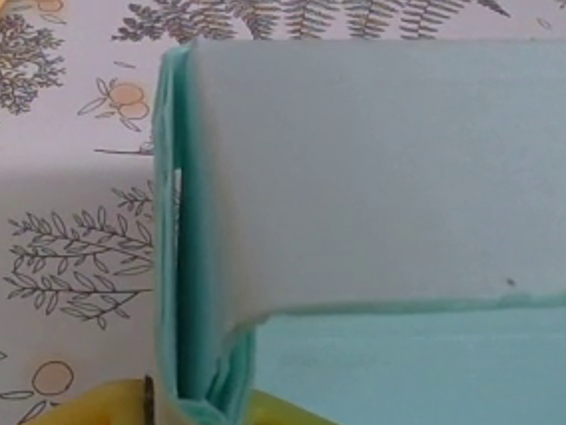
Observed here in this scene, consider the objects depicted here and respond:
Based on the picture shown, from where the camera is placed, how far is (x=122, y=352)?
0.170 meters

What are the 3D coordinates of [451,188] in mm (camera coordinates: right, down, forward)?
(15, -2, 74)

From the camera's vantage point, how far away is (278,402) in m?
0.089

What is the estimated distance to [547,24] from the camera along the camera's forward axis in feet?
0.935

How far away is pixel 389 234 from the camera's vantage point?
0.068m

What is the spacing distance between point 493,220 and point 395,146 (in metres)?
0.012

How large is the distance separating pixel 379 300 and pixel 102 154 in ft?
0.516

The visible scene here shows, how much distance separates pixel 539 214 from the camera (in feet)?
0.239

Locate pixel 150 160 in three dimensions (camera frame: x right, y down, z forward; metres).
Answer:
(-0.036, -0.014, 0.210)

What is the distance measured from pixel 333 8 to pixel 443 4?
0.136 feet

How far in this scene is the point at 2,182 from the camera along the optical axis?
7.70 inches

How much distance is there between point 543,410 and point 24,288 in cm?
11.0

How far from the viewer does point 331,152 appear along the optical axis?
0.075 meters

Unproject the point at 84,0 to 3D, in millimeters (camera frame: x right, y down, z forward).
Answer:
(-68, -72, 255)

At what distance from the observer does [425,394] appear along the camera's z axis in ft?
0.450

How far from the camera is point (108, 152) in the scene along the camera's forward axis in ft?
0.686
